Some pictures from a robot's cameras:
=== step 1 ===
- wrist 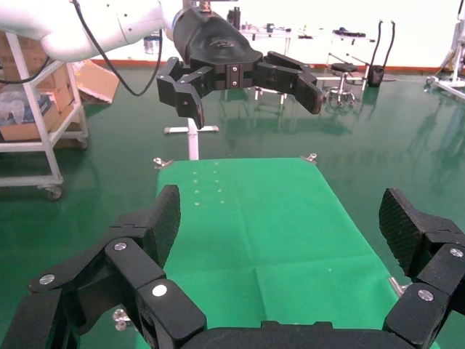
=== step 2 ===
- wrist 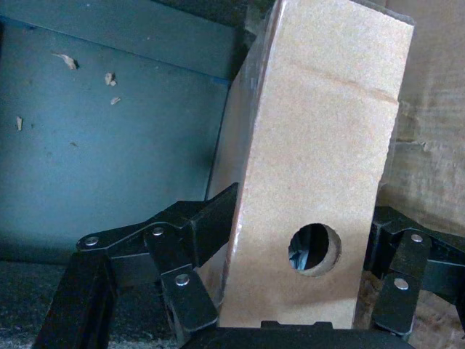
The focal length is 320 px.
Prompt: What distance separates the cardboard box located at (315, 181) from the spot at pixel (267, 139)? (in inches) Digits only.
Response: 1

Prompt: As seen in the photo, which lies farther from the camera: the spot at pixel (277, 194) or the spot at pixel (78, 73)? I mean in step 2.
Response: spot at pixel (78, 73)

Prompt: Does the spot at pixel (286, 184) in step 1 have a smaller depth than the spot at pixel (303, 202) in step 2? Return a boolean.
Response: false

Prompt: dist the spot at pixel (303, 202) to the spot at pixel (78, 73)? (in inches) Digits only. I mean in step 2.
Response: 9

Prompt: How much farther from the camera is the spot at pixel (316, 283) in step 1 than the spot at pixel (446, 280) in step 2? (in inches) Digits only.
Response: 25

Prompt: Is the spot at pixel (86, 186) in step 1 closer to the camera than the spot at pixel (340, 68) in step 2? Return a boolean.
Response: false

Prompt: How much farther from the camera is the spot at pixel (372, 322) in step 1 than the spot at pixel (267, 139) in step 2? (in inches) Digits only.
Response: 21

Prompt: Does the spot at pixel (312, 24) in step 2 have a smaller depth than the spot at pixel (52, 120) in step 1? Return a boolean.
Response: true

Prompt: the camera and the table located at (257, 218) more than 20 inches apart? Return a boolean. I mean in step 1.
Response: true

